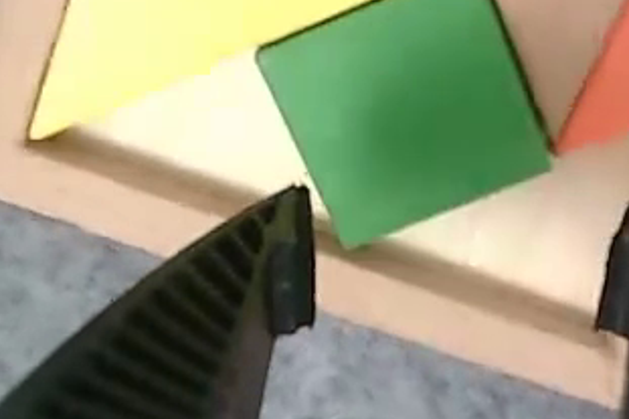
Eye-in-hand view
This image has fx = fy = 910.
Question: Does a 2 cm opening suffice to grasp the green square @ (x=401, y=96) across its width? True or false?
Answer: false

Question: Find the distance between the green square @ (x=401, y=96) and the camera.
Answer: 14.2 cm

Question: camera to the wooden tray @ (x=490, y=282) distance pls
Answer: 15.8 cm

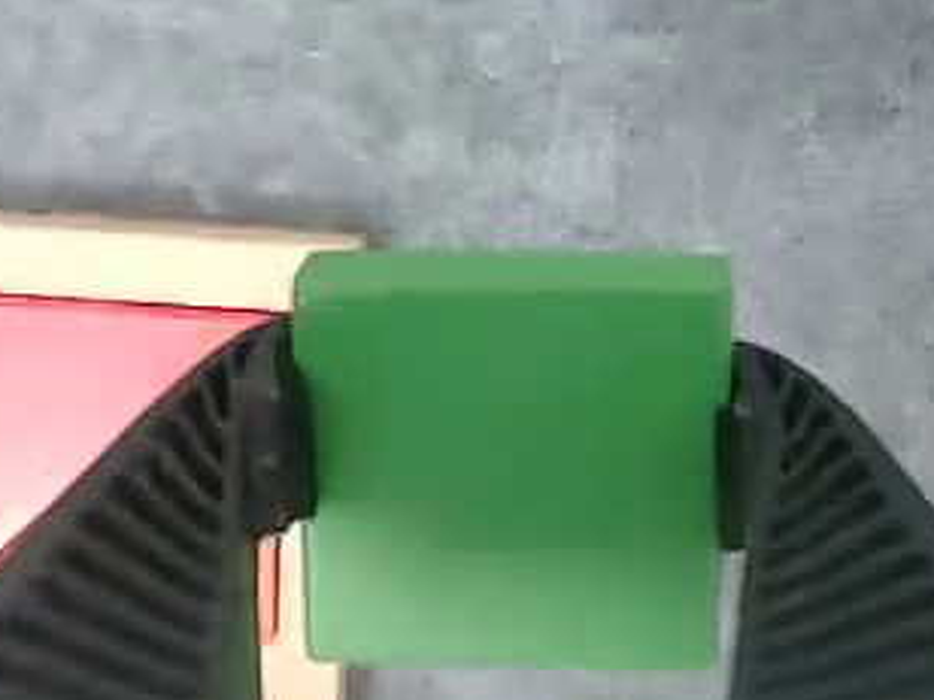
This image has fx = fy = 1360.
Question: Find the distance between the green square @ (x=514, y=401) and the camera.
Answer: 12.5 cm

